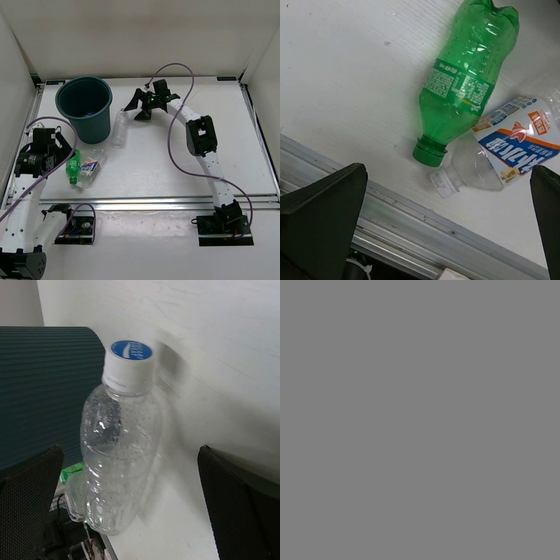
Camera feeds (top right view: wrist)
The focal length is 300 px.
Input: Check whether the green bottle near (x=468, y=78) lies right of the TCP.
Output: Yes
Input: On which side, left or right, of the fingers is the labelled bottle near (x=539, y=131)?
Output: right
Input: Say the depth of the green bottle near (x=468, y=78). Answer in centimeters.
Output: 25.3
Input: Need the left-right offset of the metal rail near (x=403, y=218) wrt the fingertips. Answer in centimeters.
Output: 5.8 to the left
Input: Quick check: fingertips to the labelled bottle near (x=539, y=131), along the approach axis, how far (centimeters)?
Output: 9.3
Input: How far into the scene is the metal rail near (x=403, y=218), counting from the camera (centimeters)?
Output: 34.3
